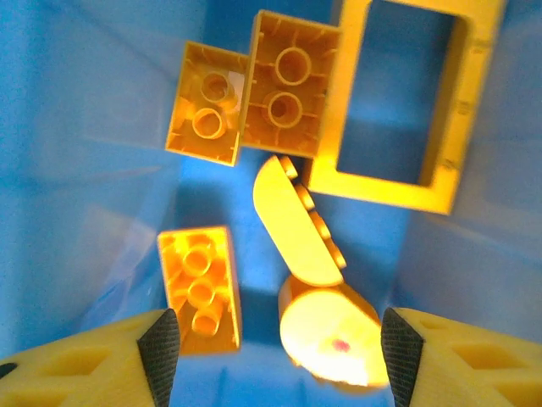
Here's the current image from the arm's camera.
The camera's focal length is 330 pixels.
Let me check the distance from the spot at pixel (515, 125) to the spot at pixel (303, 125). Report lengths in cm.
8

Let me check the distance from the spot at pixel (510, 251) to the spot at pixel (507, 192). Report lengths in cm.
2

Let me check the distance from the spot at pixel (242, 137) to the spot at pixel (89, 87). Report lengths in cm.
6

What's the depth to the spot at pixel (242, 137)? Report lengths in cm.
13

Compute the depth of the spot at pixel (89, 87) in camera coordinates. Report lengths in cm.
8

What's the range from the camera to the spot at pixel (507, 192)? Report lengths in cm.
11

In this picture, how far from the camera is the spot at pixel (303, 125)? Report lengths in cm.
13

